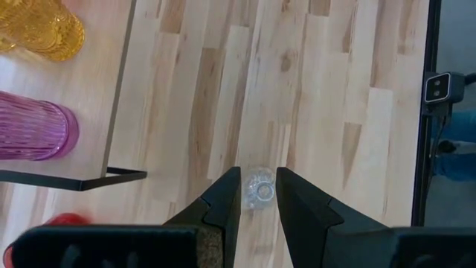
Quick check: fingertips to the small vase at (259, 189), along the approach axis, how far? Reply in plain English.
For the fingertips to be even with the small vase at (259, 189), the arm must advance 21.0 cm.
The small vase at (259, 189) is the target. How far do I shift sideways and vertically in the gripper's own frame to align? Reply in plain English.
Aligning the claw with the small vase at (259, 189) in gripper coordinates takes 1.9 cm right and 13.9 cm down.
